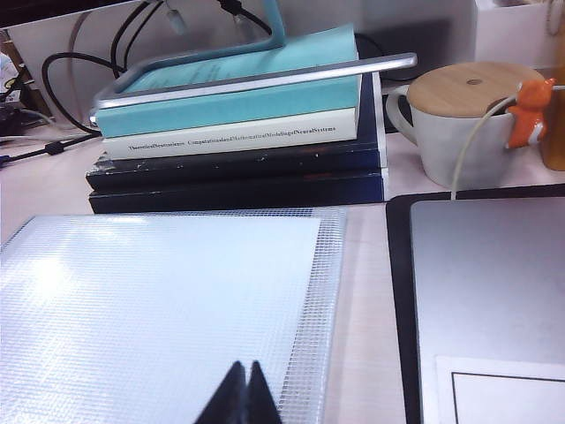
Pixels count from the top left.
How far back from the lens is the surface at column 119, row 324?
Looks like 28.8 centimetres.
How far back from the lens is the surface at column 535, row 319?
Looks like 21.2 centimetres.
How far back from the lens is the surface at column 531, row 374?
Looks like 19.0 centimetres.
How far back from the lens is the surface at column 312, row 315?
Looks like 26.4 centimetres.
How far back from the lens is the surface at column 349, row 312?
Looks like 26.2 centimetres.
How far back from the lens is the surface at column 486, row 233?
Looks like 26.7 centimetres.
